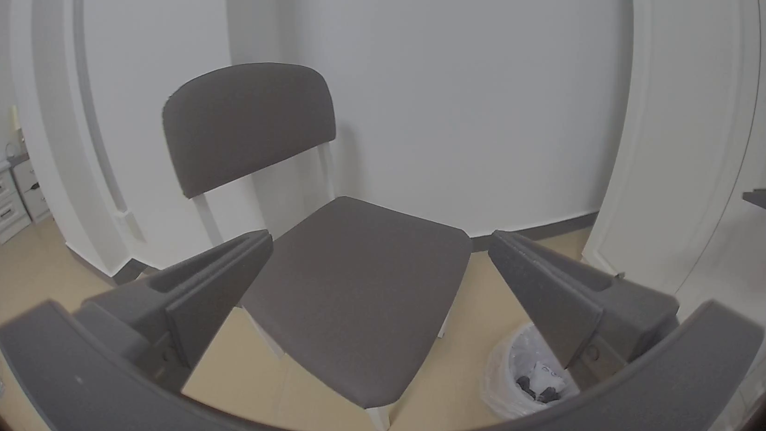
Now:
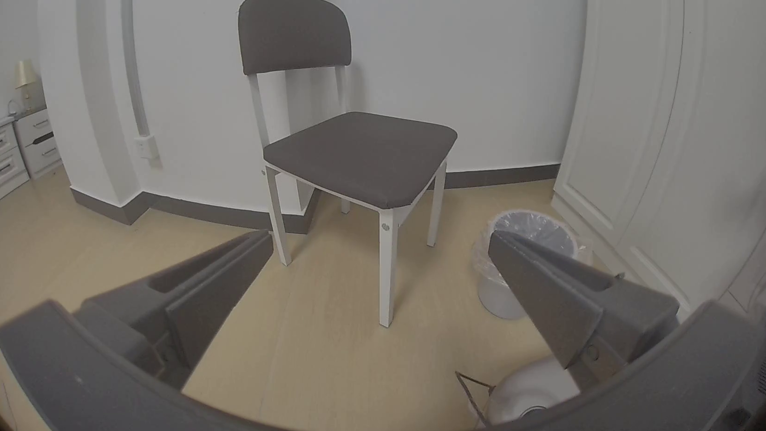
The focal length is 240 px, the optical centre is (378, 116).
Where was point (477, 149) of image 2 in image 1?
[496, 212]
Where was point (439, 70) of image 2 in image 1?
[451, 130]
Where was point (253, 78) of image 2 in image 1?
[199, 198]
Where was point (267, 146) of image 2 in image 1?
hidden
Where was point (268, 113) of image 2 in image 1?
[239, 208]
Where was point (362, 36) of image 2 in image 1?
[352, 93]
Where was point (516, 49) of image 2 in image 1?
[544, 96]
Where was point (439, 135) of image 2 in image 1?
[447, 251]
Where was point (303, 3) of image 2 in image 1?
[260, 78]
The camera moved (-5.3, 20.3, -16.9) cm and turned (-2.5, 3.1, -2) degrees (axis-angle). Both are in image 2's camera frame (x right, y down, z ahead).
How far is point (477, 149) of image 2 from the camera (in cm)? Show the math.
In image 1: (496, 212)
Lens distortion: too large to triangulate
Estimated depth ≈ 106.2 cm
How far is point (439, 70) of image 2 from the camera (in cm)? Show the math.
In image 1: (451, 130)
Lens distortion: small
With the camera's turn undone = (451, 130) rotated by (2.5, -3.1, 2) degrees = (437, 122)
Disparity in y = 122 - 70 = 52 px
Pixels from centre = 122 - 116 = 6 px
Depth = (focal length * move down - pixels from centre * move ahead) / disparity = (240 * 20.3 - 6 * (-16.9)) / 52 = (4872 - (-101.4)) / 52 = 4973.4 / 52 = 95.6 cm
